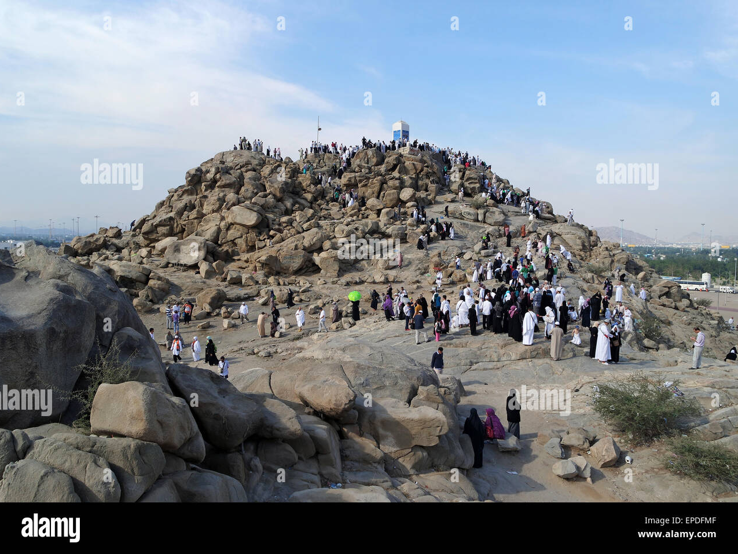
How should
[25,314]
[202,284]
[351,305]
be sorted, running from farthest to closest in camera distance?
[202,284] → [351,305] → [25,314]

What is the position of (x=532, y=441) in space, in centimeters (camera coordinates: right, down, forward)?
(349, 349, 975)

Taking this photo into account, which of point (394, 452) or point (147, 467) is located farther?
point (394, 452)

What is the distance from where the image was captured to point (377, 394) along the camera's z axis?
8.68 m

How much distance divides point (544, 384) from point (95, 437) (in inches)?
436

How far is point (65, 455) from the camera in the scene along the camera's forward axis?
4237mm

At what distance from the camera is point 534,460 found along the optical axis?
9.09 meters

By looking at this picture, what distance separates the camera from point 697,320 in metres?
23.0

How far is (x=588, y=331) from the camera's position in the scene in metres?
16.2

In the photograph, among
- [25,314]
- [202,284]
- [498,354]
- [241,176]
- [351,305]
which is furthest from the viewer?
[241,176]

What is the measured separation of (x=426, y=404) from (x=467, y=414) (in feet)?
7.69

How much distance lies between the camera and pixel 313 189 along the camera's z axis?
34433mm

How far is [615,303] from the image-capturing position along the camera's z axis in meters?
19.7

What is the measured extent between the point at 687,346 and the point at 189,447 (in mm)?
20649

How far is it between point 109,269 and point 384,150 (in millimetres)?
23654

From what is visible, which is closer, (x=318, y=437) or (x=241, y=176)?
(x=318, y=437)

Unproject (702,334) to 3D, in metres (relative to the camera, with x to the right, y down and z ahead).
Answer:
(8.98, 1.53, 12.34)

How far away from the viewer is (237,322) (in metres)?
20.2

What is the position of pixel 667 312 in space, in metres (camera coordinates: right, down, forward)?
(14.88, 1.74, 22.84)

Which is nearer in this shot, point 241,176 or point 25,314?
point 25,314

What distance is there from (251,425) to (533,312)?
35.3 feet

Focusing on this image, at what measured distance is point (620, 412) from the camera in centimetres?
935

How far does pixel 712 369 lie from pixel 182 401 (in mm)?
13678
